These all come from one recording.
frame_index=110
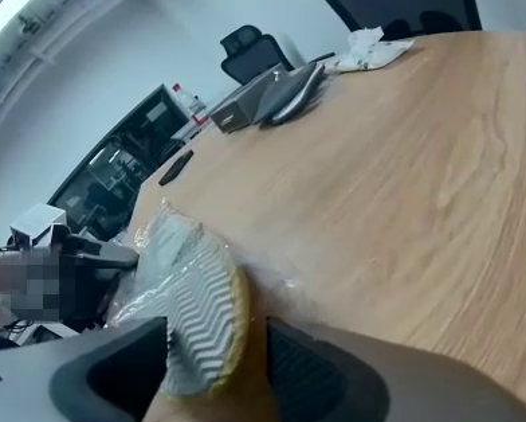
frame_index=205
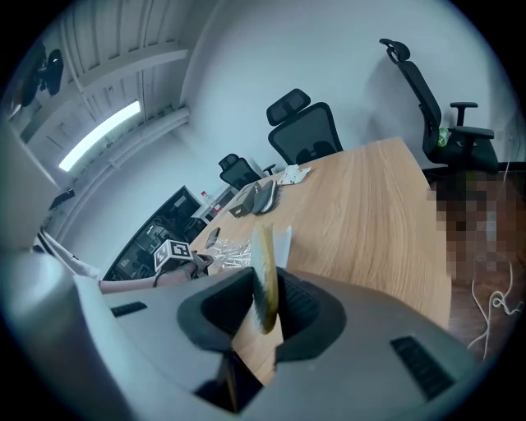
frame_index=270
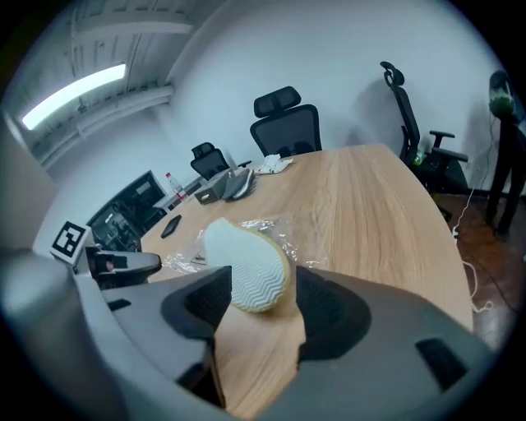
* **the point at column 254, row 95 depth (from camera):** 1.1 metres.
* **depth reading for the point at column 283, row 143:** 0.9 metres.
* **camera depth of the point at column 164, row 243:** 0.4 metres.
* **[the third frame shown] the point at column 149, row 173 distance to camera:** 1.9 metres.
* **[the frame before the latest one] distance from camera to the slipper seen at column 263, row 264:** 0.1 metres.
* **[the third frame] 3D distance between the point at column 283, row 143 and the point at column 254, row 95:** 0.9 metres.
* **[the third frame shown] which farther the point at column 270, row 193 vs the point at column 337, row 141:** The point at column 337, row 141.
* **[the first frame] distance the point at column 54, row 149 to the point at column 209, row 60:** 2.4 metres.
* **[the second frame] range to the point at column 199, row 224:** 2.3 metres.
